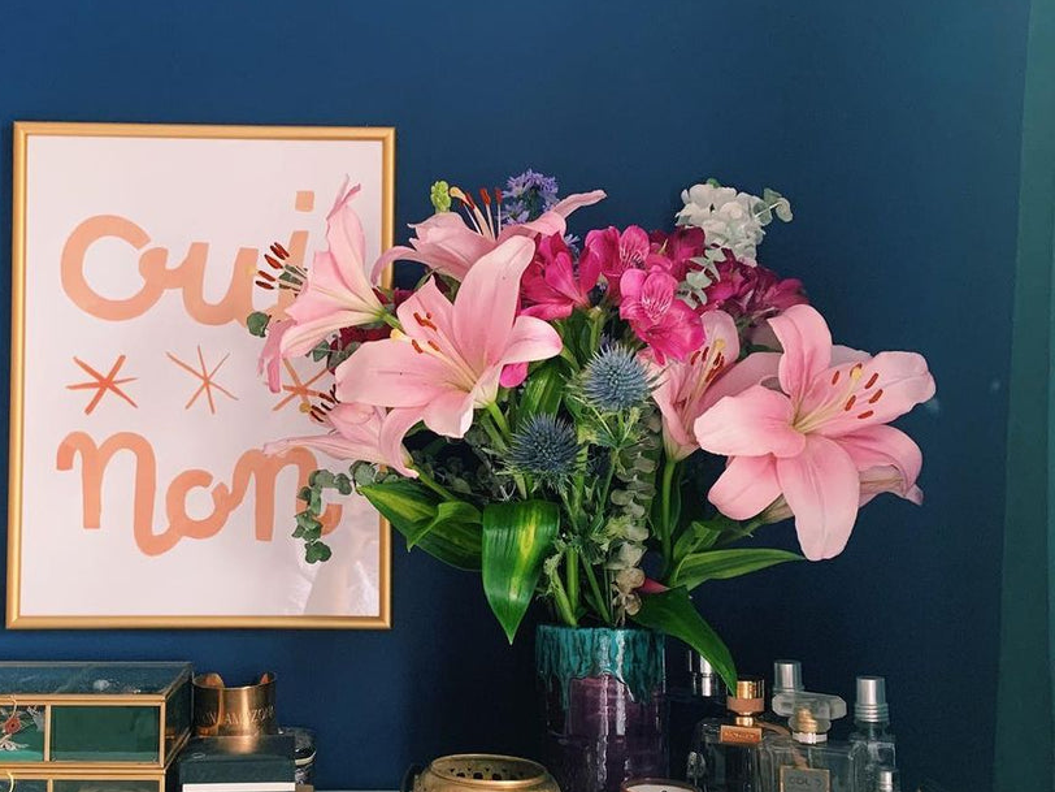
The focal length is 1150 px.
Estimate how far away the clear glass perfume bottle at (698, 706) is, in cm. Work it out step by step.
Opposite edges: (683, 646), (683, 780)
Physical span ~ 13.9 cm
Span in the image = 780 - 646 = 134 px
Distance from the camera = focal length * physical span / span in the image = 1150 * 13.9 / 134 = 119.3 cm
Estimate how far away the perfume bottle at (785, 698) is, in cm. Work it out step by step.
Opposite edges: (793, 661), (786, 730)
Physical span ~ 6.3 cm
Span in the image = sqrt((793 - 786)**2 + (730 - 661)**2) = 69 px
Distance from the camera = focal length * physical span / span in the image = 1150 * 6.3 / 69 = 105.0 cm
